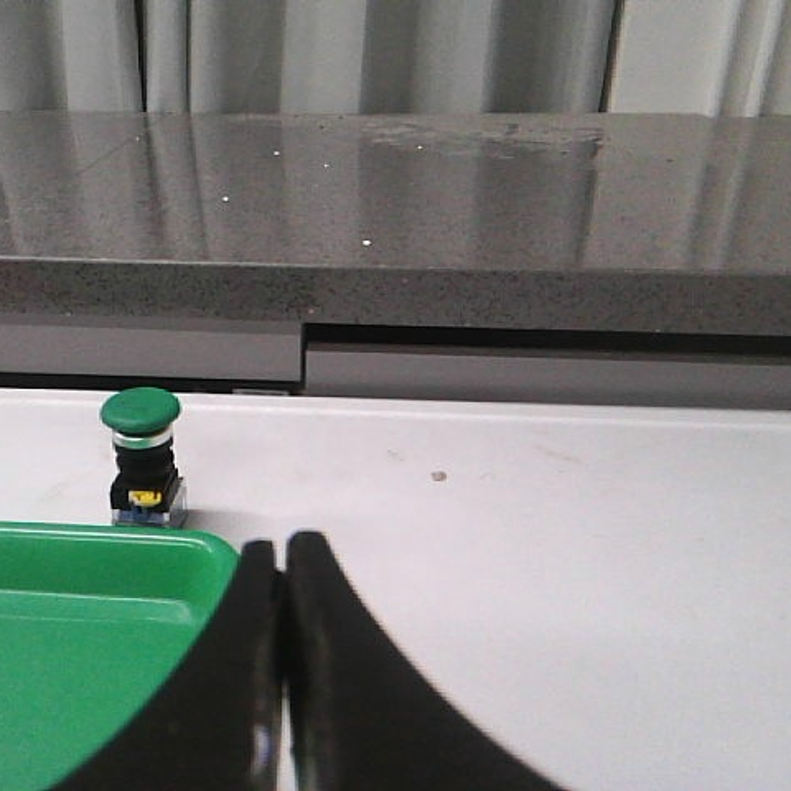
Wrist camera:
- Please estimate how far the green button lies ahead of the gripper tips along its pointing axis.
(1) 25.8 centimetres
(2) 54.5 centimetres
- (1) 25.8 centimetres
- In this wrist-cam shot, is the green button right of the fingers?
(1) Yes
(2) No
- (2) No
